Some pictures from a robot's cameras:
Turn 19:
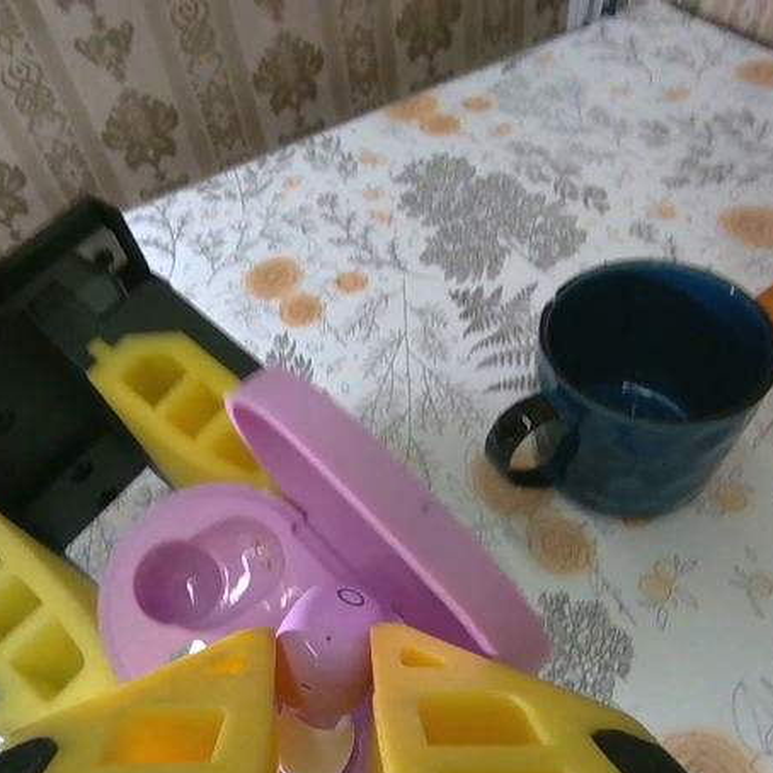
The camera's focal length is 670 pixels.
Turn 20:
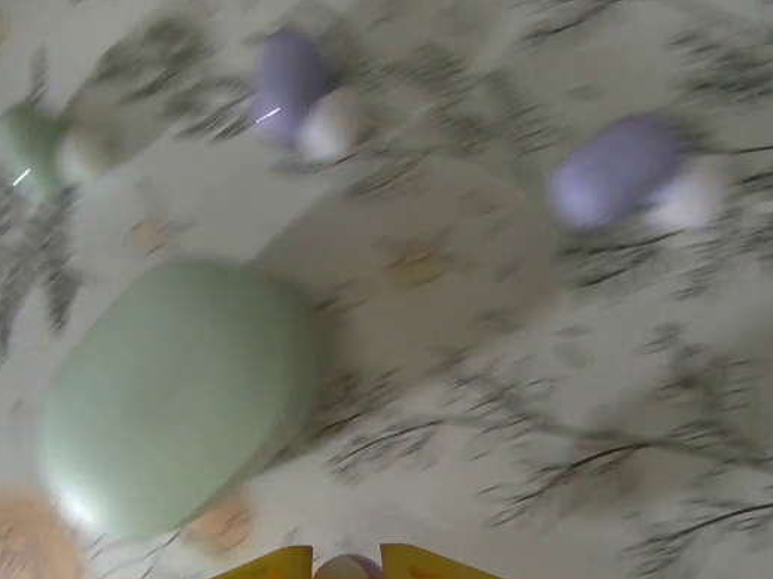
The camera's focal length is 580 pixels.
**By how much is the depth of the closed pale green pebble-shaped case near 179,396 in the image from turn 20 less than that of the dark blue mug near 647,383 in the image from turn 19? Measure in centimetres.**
22.9 centimeters

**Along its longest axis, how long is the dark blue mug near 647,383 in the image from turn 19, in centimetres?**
11.5 centimeters

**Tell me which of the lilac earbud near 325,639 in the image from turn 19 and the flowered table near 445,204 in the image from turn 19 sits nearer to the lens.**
the lilac earbud

